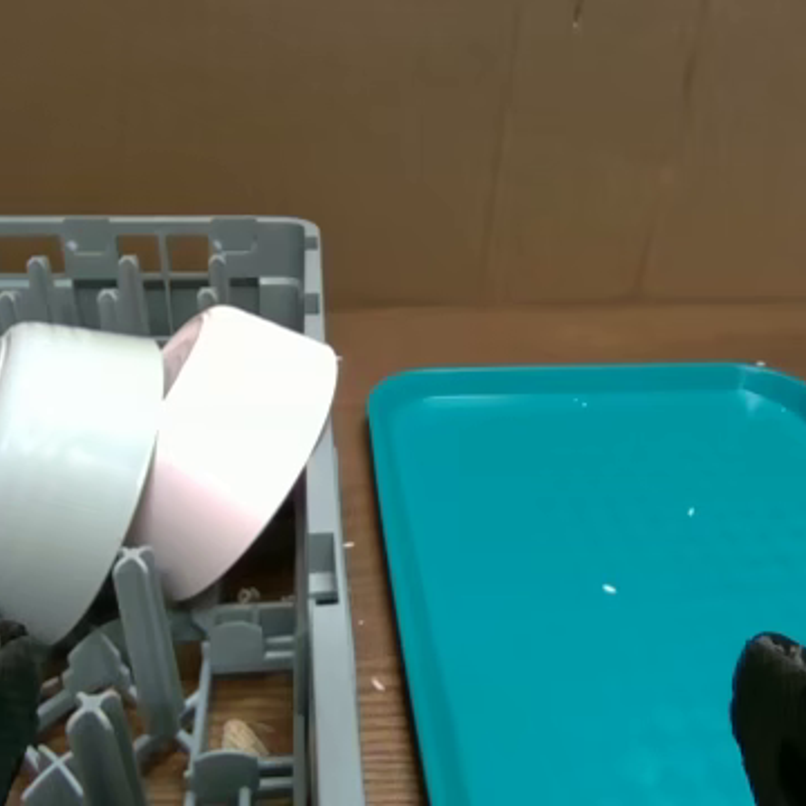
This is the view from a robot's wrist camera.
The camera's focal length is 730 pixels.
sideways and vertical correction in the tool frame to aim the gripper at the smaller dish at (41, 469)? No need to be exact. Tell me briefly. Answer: Go 10 cm left and 4 cm down.
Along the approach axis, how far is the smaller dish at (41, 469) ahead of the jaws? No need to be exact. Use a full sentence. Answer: The smaller dish at (41, 469) lies ahead of the gripper tips, along the gripper axis, by 12 cm.
